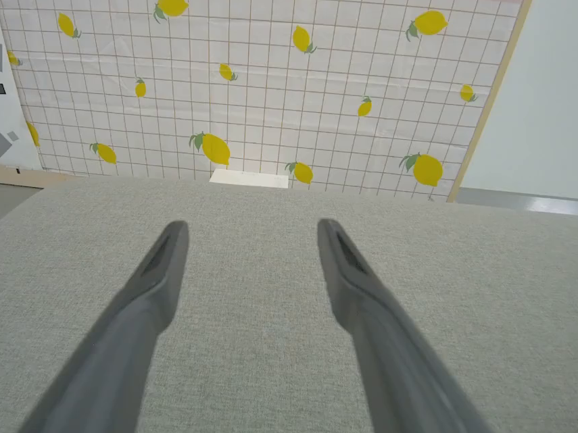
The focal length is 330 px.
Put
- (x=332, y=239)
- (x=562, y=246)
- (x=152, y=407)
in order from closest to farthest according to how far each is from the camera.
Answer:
1. (x=332, y=239)
2. (x=152, y=407)
3. (x=562, y=246)

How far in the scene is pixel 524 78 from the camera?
3.260 ft

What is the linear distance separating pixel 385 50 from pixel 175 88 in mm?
518

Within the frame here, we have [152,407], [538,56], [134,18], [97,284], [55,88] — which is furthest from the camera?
[538,56]

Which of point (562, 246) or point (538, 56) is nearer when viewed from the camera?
point (562, 246)

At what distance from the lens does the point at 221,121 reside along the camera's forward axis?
2.845 feet

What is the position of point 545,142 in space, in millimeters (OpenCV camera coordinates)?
(782, -227, 1099)

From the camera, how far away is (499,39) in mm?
780

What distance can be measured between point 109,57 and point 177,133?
252 mm

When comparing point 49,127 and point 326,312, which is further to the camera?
point 49,127

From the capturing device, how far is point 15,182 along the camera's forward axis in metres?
0.962

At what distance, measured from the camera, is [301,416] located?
7.63 inches

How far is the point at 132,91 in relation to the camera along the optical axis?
0.815m

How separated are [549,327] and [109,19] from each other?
952 millimetres

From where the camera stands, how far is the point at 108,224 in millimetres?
324

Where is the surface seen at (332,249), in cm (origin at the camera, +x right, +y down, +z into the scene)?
(1.2, 0.9, 9.4)

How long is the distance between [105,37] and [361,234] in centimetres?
79.9

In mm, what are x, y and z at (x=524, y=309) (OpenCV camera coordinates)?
(187, 74, 290)

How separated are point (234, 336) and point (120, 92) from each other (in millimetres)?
827

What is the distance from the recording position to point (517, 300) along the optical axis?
0.298m

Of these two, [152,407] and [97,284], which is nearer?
[152,407]

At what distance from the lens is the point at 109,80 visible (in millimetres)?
797

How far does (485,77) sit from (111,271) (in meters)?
0.904
